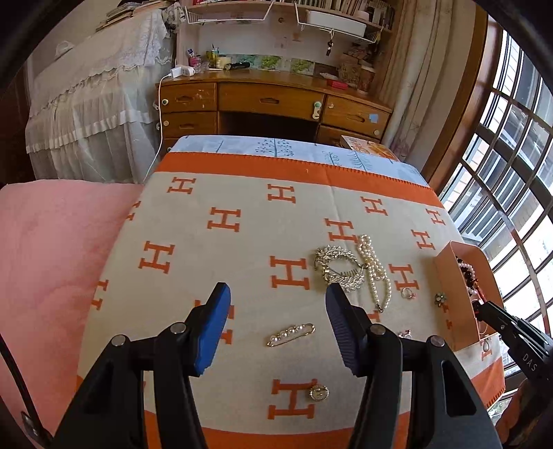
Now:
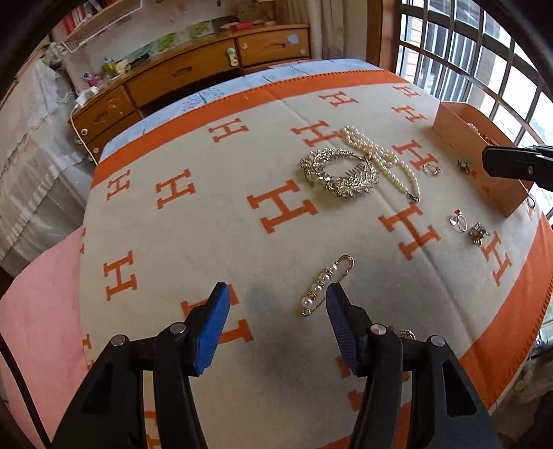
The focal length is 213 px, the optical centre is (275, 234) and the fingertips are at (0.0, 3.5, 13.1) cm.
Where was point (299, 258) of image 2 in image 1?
[282, 311]
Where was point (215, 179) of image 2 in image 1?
[255, 230]
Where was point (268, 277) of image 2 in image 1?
[257, 313]
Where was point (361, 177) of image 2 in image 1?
[349, 280]
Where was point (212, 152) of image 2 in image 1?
[262, 206]
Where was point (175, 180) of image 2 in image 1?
[227, 213]
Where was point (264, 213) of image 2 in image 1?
[276, 272]
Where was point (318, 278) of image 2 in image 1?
[287, 329]
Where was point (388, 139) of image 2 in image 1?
[389, 257]
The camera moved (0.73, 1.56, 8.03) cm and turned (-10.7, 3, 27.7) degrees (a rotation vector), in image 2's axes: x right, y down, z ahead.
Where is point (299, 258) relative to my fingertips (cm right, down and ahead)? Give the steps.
In image 1: (282, 311)
Lens distortion: small
With the camera's turn undone = (282, 311) rotated by (10.7, -3, -27.7) degrees = (295, 261)
Disparity in x = 295 − 299 = -4 px, too small to triangulate
Depth by eye ≈ 15.6 cm
Right of the camera = (x − centre x) × depth / focal length = (299 − 275) × 15.6 / 213 = 1.8 cm
Down from the camera = (y − centre y) × depth / focal length = (258 − 234) × 15.6 / 213 = 1.8 cm
From the fingertips = (right, down, depth) − fingertips = (1.8, 1.8, 15.6) − (0.0, 3.5, 13.1) = (1.8, -1.7, 2.5) cm
Between the fingers? no
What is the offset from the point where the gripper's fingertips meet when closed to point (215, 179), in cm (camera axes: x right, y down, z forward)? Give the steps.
In image 1: (255, 230)
Lens distortion: too large to triangulate
Depth by eye ≈ 20.7 cm
Right of the camera ≈ -6.1 cm
Down from the camera ≈ -5.6 cm
From the fingertips = (right, down, depth) − fingertips = (-6.1, -5.6, 20.7) − (0.0, 3.5, 13.1) = (-6.1, -9.1, 7.6) cm
Between the fingers? no
